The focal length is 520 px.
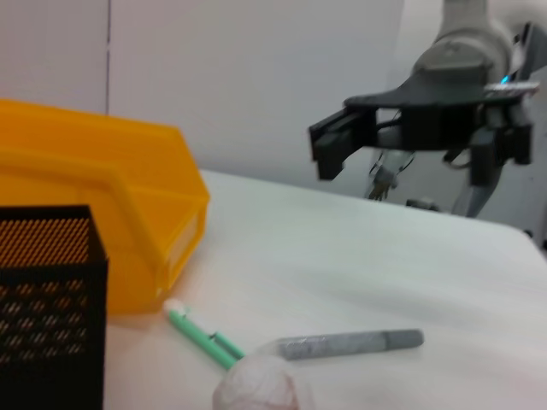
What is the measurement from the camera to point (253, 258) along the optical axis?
505 millimetres

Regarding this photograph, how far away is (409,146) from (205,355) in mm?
193

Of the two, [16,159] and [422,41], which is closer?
[16,159]

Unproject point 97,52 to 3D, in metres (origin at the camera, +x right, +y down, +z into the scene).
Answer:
(-0.241, -0.220, 0.745)

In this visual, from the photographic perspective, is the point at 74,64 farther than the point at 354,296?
Yes

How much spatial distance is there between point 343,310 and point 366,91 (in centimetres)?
40.1

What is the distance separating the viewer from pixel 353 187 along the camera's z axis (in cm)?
79.0

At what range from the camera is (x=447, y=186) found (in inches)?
94.99

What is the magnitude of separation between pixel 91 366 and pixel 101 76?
1.936 ft

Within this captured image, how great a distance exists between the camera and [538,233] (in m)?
1.858

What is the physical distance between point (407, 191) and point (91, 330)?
7.638 feet

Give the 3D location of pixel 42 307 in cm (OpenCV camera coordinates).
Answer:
(-9.9, 4.5, 23.2)

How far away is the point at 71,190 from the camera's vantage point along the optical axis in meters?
0.343

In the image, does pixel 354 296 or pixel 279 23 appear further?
pixel 279 23

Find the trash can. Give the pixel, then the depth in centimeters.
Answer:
[102,213], 34.7 centimeters

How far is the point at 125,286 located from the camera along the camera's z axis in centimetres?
36.8

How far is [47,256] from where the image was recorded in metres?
0.298

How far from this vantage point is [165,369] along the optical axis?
0.337 metres
